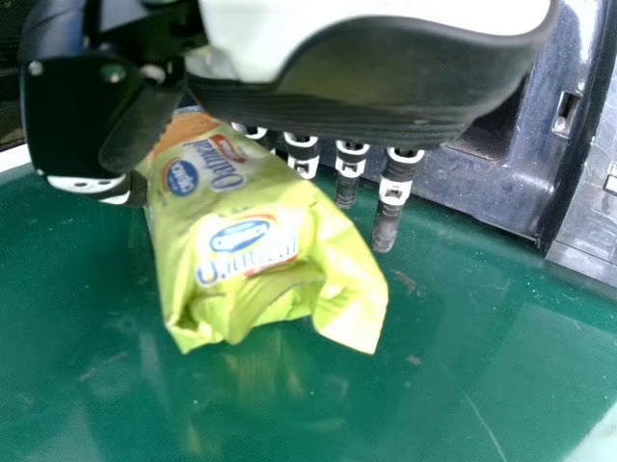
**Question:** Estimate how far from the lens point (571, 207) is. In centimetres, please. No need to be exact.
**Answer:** ~17 centimetres

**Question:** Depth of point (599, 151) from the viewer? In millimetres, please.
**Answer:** ~153 millimetres

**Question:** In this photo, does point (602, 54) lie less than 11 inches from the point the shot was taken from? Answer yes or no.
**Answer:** Yes

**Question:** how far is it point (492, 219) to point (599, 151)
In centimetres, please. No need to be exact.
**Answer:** ~9 centimetres

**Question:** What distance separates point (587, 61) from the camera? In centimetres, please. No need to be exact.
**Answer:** ~16 centimetres

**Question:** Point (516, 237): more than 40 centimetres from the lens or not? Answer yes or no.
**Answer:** No

